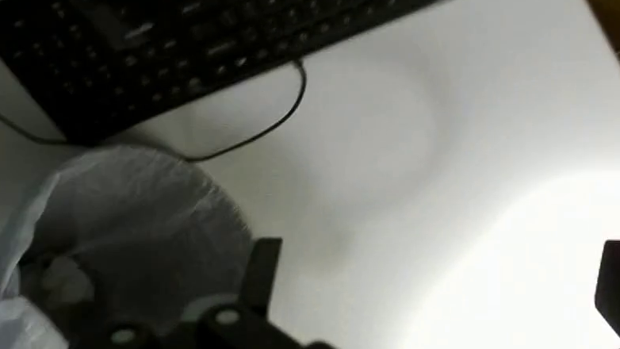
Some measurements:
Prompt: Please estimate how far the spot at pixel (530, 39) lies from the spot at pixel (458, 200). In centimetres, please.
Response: About 19.0 cm

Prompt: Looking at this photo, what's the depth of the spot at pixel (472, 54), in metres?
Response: About 0.514 m

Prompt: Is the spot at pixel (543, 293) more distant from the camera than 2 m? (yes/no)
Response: No

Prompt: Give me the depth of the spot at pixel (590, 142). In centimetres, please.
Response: About 57.5 cm

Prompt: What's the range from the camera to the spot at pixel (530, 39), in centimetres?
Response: About 50.4 cm

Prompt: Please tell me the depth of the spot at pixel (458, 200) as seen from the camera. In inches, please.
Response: About 24.6 in

